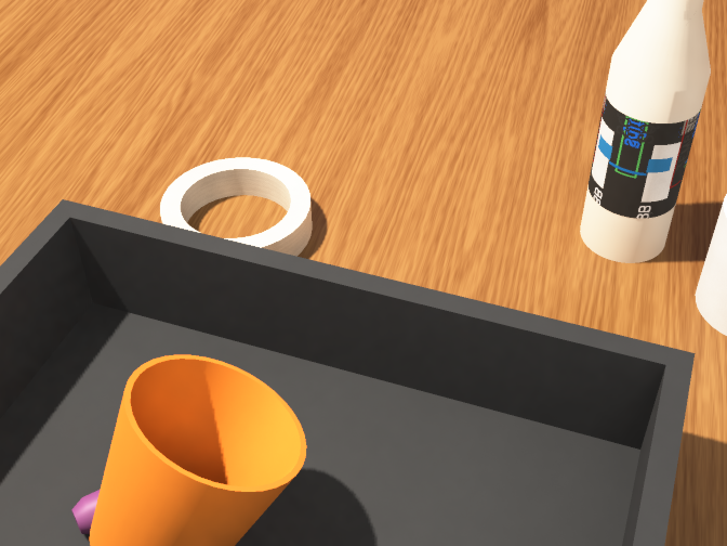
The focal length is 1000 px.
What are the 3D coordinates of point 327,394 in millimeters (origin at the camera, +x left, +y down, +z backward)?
(21, 72, -592)

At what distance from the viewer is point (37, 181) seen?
29.46 inches

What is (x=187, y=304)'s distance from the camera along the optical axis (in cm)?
61.7

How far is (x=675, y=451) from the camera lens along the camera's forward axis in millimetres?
471

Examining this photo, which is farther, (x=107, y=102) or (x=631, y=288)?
(x=107, y=102)

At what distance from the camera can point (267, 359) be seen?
613mm

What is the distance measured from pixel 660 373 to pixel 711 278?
0.133m

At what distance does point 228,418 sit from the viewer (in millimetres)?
507

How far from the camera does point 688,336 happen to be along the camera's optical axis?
628 millimetres

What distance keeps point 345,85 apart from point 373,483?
1.330 feet

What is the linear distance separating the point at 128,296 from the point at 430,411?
0.205 m

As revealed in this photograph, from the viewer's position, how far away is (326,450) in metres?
0.562

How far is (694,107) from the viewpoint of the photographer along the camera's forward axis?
599 millimetres

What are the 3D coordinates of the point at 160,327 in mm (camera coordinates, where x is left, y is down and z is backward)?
(128, 35, -633)

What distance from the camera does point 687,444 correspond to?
1.857 feet

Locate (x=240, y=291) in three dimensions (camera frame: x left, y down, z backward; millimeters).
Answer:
(73, 11, -591)

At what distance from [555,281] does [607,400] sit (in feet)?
0.456

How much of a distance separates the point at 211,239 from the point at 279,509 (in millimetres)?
160

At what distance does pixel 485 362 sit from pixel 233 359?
158 millimetres
